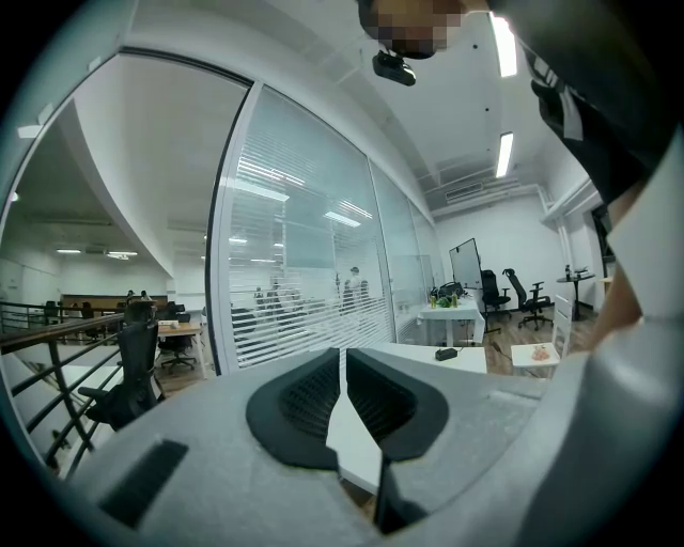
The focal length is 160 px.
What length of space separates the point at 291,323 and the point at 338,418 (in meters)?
0.378

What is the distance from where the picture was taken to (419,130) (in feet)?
5.886

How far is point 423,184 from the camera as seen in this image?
3.069 m

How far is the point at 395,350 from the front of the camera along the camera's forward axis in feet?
2.809

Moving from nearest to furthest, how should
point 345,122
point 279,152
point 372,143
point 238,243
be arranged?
1. point 238,243
2. point 279,152
3. point 345,122
4. point 372,143

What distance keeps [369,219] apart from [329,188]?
0.401 m

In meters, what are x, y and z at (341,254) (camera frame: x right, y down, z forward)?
(-0.011, -0.096, 0.888)

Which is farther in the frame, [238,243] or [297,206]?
[297,206]

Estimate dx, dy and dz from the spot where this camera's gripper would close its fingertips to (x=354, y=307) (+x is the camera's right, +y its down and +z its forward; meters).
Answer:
(0.054, 0.147, 0.797)

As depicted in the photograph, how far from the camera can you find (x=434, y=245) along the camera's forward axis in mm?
3104

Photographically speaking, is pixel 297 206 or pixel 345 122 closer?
pixel 297 206

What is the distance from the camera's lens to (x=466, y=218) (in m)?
3.179

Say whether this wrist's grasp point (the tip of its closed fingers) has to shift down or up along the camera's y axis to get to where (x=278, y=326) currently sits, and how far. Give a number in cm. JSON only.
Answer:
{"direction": "down", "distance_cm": 15.1}

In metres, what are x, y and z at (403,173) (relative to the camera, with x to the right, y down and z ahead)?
(0.911, -1.499, 2.149)

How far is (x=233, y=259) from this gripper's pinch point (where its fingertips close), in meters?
0.532

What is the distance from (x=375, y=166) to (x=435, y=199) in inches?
105.34

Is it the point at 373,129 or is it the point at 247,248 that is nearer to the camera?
the point at 247,248

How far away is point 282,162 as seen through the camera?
65.4 centimetres

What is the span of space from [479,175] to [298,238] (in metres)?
3.951

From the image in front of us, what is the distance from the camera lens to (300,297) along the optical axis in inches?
26.14

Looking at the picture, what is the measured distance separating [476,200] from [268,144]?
12.748 feet

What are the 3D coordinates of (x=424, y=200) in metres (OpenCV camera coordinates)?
(1.744, -1.544, 3.086)

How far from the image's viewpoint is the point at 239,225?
19.73 inches

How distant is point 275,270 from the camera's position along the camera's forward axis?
59.4cm

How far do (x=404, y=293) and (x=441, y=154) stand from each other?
2672mm

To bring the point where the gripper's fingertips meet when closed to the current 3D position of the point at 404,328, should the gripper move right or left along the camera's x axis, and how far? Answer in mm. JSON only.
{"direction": "right", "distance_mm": 537}

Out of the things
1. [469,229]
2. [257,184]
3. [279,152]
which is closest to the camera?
[257,184]
